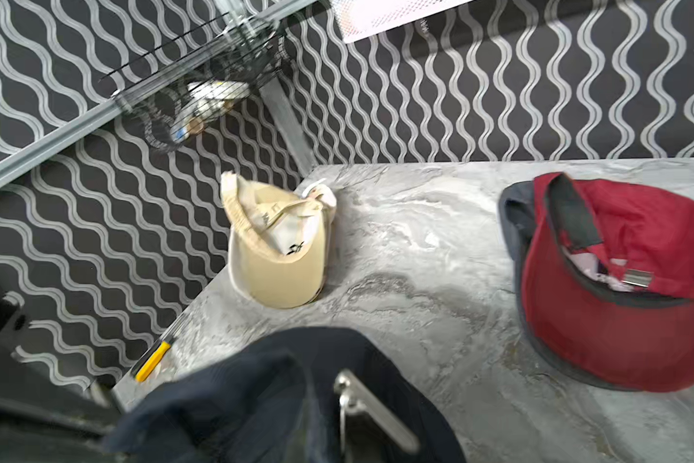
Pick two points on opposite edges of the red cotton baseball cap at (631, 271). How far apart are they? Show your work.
Physical span: about 22.5 cm
Edges: (583, 370), (671, 193)
Apparent span = sqrt((671 - 583)^2 + (370 - 193)^2) = 198 px
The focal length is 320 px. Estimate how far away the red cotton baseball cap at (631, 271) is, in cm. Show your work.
Distance from the camera = focal length * physical span / apparent span = 320 * 22.5 / 198 = 36.4 cm
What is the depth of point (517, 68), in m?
0.560
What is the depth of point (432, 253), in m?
0.550
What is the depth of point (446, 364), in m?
0.407
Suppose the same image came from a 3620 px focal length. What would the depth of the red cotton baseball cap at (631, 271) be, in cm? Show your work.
Distance from the camera = focal length * physical span / apparent span = 3620 * 22.5 / 198 = 411.4 cm
